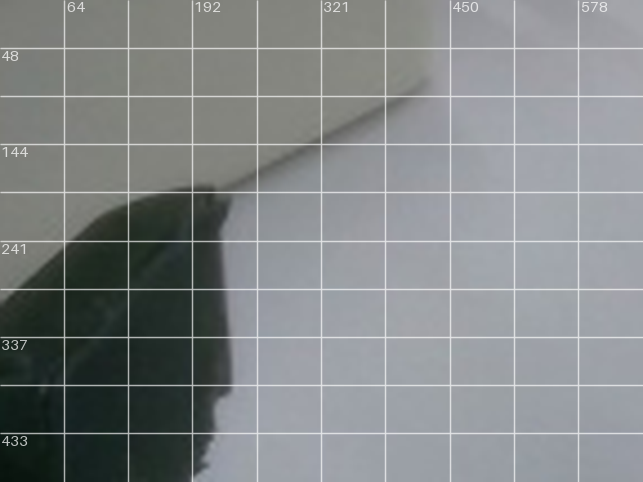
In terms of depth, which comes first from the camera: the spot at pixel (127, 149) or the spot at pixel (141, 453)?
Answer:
the spot at pixel (141, 453)
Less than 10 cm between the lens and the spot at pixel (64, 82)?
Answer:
no
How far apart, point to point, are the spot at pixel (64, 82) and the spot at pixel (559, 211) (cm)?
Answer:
about 14.2 cm
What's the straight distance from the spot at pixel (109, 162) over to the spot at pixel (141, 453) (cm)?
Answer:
about 20.2 cm
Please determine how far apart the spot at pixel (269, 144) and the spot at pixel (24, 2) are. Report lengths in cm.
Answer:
about 9.0 cm
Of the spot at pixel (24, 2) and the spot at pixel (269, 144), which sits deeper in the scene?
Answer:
the spot at pixel (269, 144)
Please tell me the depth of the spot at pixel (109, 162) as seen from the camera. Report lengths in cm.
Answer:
about 27.3 cm
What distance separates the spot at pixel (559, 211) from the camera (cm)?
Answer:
about 28.6 cm
